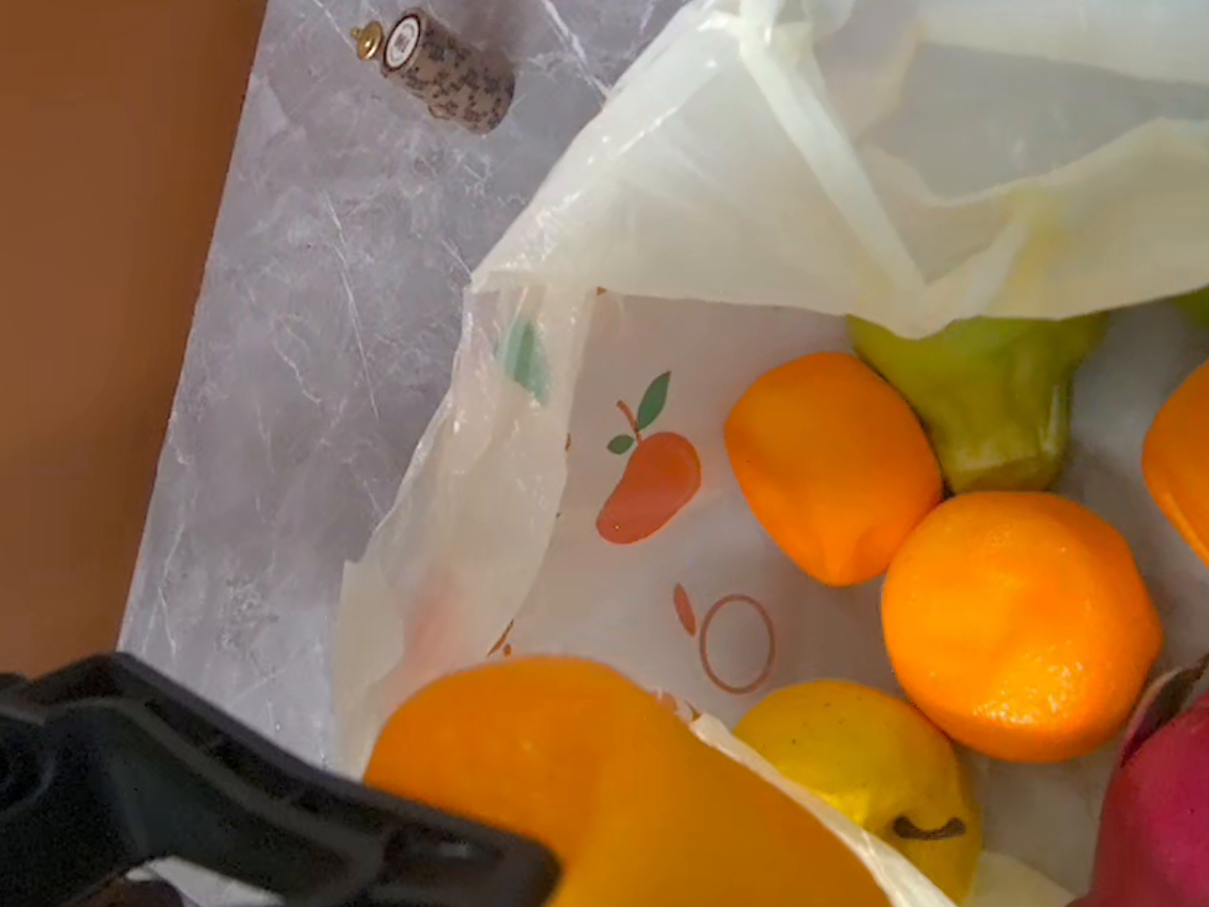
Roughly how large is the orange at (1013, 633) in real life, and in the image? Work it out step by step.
Real span ≈ 7.3 cm
Endpoints: (960, 740), (1078, 505)
Span in pixels = √((1078 - 960)² + (740 - 505)²) = 263 px
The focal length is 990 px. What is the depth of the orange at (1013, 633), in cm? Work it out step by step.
Depth = focal length × real span / span in pixels = 990 × 7.3 / 263 = 27.5 cm
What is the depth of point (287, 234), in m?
0.72
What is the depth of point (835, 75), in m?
0.17
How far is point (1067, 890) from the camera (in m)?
0.30
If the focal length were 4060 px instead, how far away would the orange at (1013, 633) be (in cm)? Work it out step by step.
Depth = focal length × real span / span in pixels = 4060 × 7.3 / 263 = 112.7 cm
